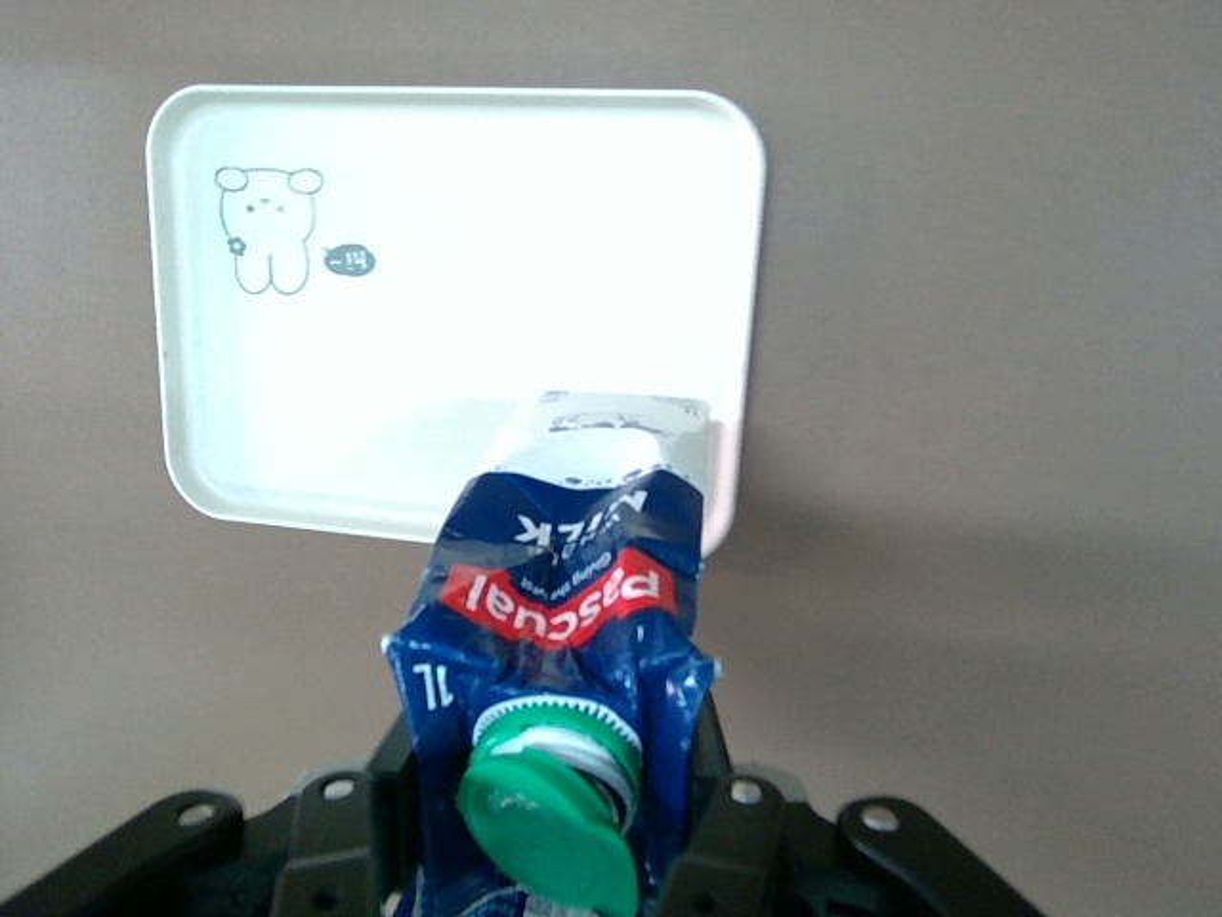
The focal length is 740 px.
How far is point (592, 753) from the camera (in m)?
0.118
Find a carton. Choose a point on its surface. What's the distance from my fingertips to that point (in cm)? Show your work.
Where the fingertips would meet: pixel (567, 730), depth ~ 16.4 cm
Carton: pixel (560, 595), depth ~ 14.7 cm
Ahead = object depth - fingertip depth = 14.7 - 16.4 = -1.7 cm
Right of the fingertips ~ 0.0 cm
Down from the fingertips ~ -3.3 cm
Straight-line distance = sqrt(ahead**2 + right**2 + down**2) = sqrt((-1.7)**2 + 0.0**2 + (-3.3)**2) = 3.7 cm
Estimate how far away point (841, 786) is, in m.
0.377
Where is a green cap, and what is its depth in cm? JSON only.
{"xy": [554, 803], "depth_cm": 11.3}
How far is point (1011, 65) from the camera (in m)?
0.310
